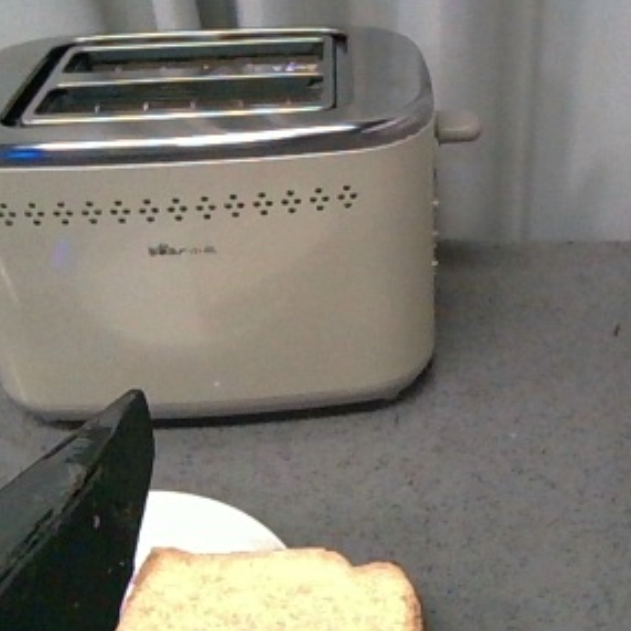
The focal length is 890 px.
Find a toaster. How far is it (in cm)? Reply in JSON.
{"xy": [193, 215], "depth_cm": 42.2}
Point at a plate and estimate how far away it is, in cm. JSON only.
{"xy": [184, 521], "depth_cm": 42.8}
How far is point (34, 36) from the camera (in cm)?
59.5
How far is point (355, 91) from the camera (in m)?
0.446
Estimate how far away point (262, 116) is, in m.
0.422
